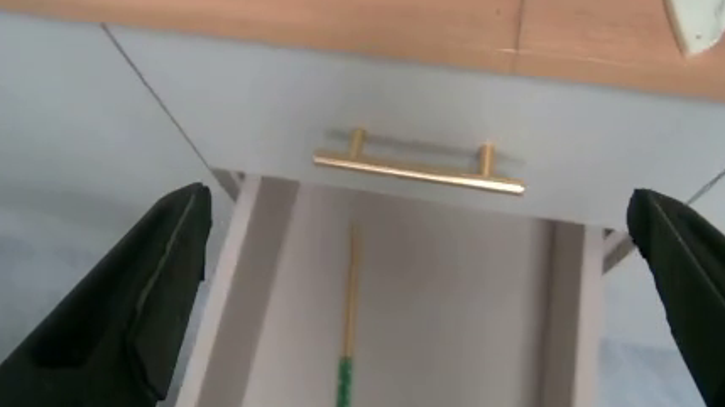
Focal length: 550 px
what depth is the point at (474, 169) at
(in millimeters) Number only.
406

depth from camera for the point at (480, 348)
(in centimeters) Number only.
58.3

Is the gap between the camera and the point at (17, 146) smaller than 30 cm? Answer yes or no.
No

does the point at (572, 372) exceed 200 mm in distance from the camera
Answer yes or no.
Yes

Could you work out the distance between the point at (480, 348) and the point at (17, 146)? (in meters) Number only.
0.504

